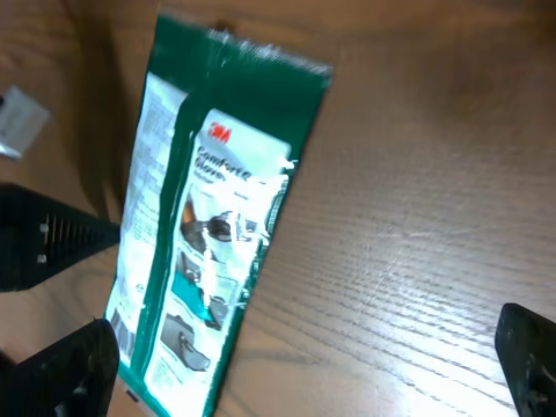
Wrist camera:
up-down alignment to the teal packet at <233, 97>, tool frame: up 3.7 cm
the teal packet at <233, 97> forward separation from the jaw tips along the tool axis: 15.9 cm
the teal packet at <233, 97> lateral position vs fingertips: left 3.9 cm
